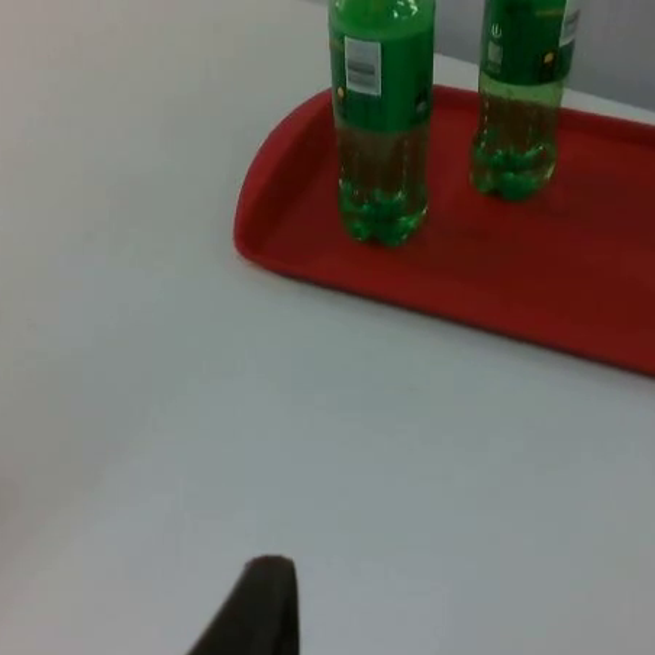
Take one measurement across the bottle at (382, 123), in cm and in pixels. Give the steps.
Real size ≈ 5.9 cm
Endpoints: (335, 123), (428, 123)
Apparent size = 428 - 335 = 93 px
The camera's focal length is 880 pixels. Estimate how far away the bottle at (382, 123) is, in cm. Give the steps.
Depth = focal length * real size / apparent size = 880 * 5.9 / 93 = 55.8 cm
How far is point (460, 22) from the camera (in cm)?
80.8
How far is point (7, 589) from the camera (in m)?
0.45
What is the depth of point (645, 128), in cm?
69.4
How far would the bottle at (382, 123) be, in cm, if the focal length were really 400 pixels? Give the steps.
Depth = focal length * real size / apparent size = 400 * 5.9 / 93 = 25.4 cm
